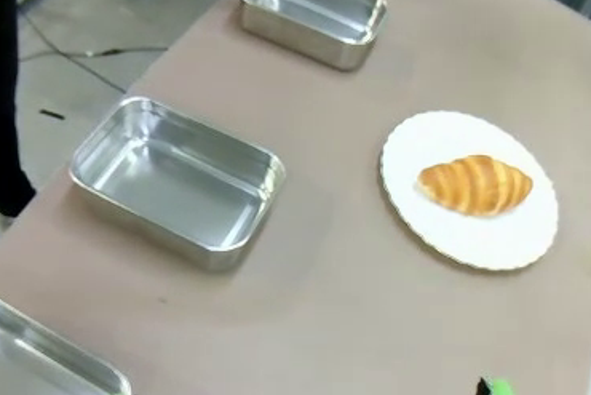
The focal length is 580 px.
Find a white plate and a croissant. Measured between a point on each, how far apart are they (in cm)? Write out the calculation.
White plate: at (503, 242), depth ≈ 60.3 cm
Croissant: at (481, 186), depth ≈ 59.7 cm
Difference across the image ≈ 6.7 cm
Depth difference = 60.3 − 59.7 = 0.6 cm
Straight-line distance = √(difference across the image² + depth difference²) = √(6.7² + 0.6²) = 6.7 cm
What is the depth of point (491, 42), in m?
0.815
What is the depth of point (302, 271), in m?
0.558
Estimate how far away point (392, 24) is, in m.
0.792
